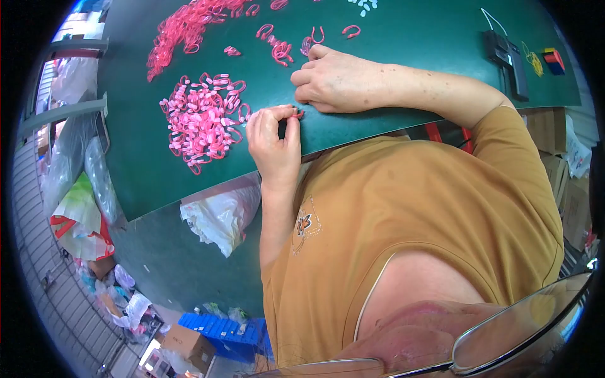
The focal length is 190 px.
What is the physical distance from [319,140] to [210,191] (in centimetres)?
69.2

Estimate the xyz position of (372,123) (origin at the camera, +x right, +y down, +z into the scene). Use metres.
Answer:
(0.105, -0.115, 0.301)

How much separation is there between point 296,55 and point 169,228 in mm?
1967

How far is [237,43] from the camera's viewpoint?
0.886 ft

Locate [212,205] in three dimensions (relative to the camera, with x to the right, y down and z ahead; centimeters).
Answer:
(-44.4, 6.3, 80.5)

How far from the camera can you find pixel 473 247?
119 mm

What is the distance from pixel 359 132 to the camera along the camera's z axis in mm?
305

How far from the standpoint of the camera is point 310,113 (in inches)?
12.18

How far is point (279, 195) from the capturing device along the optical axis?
0.305m

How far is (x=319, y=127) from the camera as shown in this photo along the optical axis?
1.029 feet

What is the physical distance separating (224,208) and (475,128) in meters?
0.901

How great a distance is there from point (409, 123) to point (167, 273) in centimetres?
298.0

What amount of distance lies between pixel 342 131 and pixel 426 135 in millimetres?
896

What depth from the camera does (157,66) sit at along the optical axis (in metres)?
0.277

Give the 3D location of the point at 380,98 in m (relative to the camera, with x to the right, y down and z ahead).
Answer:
(0.087, -0.115, 0.209)

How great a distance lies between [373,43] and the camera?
0.807ft

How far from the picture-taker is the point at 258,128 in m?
0.255

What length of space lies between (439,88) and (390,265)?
22.5 centimetres
